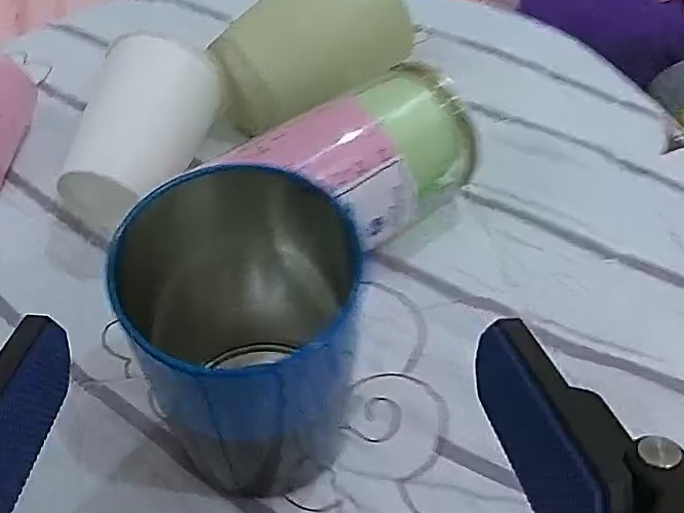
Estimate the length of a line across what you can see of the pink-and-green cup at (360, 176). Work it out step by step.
True span ≈ 6.4 cm
Edges: (324, 103), (391, 237)
Apparent span = √((391 − 324)² + (237 − 103)²) = 150 px
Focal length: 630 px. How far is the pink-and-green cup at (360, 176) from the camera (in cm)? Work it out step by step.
Depth = focal length × true span / apparent span = 630 × 6.4 / 150 = 26.9 cm
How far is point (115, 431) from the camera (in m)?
0.229
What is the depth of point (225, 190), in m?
0.173
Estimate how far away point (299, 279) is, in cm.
17.5
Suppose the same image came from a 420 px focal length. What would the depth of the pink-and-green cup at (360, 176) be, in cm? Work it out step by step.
Depth = focal length × true span / apparent span = 420 × 6.4 / 150 = 17.9 cm
